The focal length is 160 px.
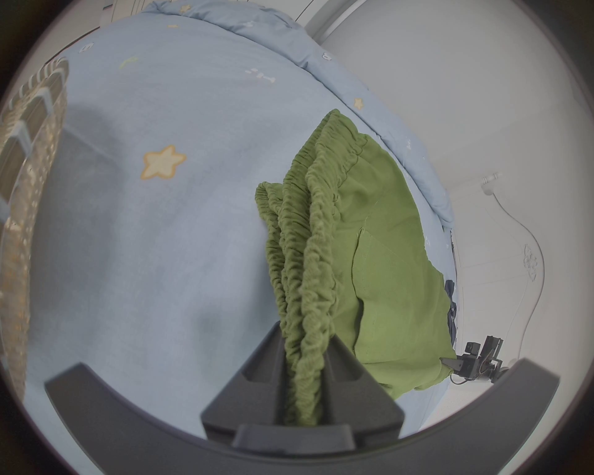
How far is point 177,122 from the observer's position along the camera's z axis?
0.10m

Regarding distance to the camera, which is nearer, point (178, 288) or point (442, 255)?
point (178, 288)

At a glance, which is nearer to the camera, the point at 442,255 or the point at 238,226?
the point at 238,226

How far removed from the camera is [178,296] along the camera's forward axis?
7.8 centimetres

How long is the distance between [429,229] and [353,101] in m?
0.49

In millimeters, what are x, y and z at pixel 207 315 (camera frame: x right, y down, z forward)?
(-56, 48, 85)

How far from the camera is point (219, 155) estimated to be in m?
0.12

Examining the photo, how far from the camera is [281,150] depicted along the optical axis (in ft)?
0.51

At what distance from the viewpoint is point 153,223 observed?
0.08m

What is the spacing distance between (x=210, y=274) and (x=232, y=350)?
0.05 meters

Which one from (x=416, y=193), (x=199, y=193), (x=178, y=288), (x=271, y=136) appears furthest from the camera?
(x=416, y=193)

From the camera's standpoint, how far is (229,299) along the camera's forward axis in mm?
95

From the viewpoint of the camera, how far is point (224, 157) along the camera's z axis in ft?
0.39

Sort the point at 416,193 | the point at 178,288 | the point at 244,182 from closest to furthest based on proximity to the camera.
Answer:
the point at 178,288
the point at 244,182
the point at 416,193

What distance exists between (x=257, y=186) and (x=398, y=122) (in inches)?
22.52

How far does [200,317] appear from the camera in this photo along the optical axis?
0.269ft

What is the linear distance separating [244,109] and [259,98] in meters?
0.04

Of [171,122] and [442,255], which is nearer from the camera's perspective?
[171,122]

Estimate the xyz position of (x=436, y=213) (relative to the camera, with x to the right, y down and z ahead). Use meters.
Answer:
(0.686, -0.122, 0.632)

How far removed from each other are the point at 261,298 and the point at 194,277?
0.155 ft

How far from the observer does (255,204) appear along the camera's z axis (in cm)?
12.3

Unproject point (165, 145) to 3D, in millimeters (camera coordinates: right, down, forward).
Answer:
(-102, -71, 90)

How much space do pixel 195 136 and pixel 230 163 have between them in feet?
0.13
